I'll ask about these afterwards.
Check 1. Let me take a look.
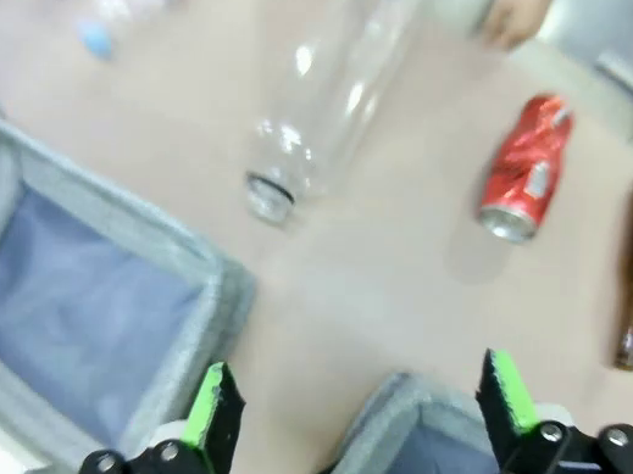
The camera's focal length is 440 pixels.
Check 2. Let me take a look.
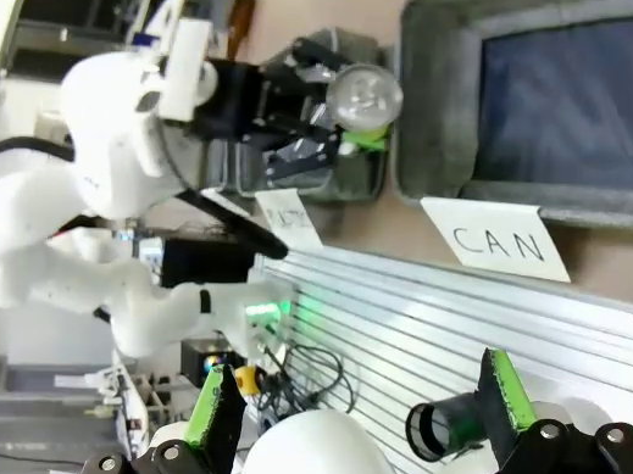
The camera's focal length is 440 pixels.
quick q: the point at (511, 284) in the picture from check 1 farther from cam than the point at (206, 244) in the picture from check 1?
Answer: Yes
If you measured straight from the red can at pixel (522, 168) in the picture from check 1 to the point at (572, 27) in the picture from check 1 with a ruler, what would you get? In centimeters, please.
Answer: About 168.2 centimeters
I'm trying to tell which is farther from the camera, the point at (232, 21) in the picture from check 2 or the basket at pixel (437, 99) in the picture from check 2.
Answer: The point at (232, 21) in the picture from check 2
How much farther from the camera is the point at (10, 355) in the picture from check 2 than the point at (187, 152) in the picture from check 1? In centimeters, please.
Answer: 458.0 centimeters
